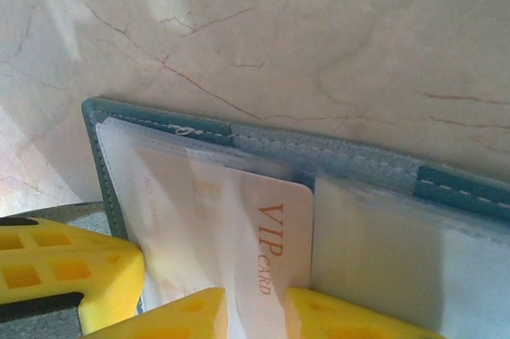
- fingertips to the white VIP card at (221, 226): 1in.
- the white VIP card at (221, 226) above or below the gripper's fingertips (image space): Above.
